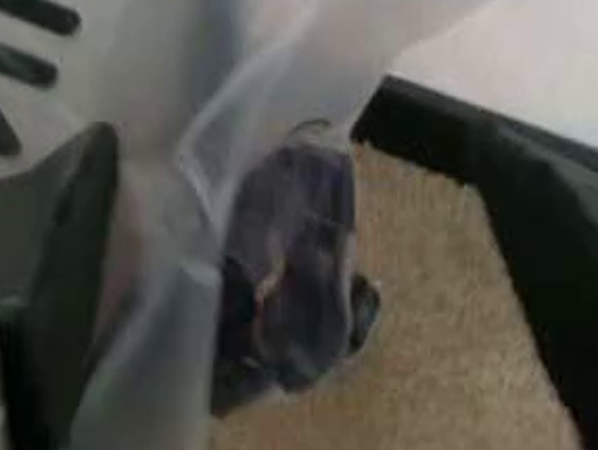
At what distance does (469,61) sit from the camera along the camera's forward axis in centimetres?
42.2

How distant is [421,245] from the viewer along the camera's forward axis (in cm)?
45.8

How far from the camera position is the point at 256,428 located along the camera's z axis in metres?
0.40

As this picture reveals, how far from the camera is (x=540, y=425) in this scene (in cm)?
40.8

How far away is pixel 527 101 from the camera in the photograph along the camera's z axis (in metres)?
0.43

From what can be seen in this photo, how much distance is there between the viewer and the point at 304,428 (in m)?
0.40

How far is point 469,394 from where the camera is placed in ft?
1.36

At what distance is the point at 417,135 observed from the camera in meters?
0.47

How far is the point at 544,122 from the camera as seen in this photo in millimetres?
431

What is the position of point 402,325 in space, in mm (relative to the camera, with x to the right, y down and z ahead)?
(61, 46, 431)
